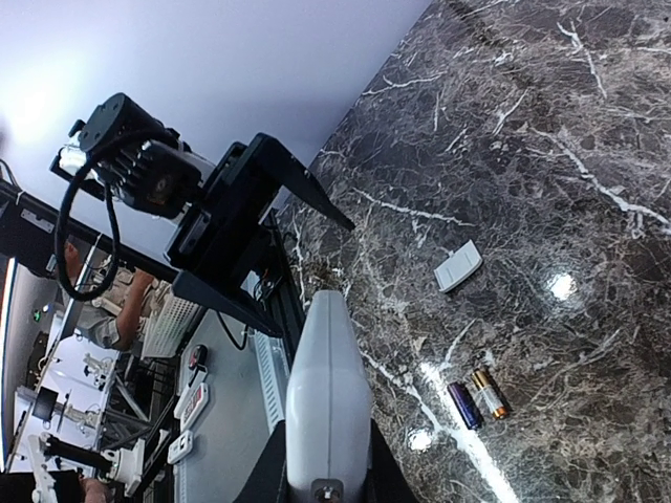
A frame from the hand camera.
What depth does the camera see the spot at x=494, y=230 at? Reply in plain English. That's 30.6 cm.
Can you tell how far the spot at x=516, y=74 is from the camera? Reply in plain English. About 35.8 cm.
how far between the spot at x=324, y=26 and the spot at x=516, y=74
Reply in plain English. I get 51.8 cm.
